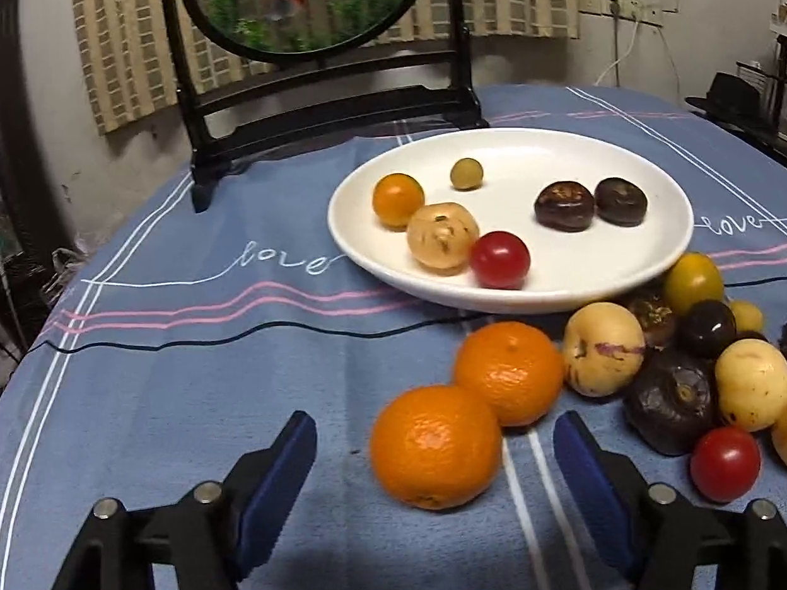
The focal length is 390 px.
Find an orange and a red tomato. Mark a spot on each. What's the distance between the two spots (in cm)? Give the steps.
Orange: pixel (435, 440), depth ≈ 11.6 cm
Red tomato: pixel (498, 258), depth ≈ 19.7 cm
Gap across the image ≈ 7.5 cm
Depth gap = 19.7 - 11.6 = 8.1 cm
Total distance = sqrt(gap across the image^2 + depth gap^2) = sqrt(7.5^2 + 8.1^2) = 11.0 cm
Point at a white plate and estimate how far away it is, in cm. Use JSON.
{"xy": [600, 261], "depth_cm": 22.4}
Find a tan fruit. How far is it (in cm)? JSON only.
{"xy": [603, 338], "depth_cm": 14.7}
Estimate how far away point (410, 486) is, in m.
0.115
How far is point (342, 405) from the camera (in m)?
0.165
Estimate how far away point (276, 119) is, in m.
0.407
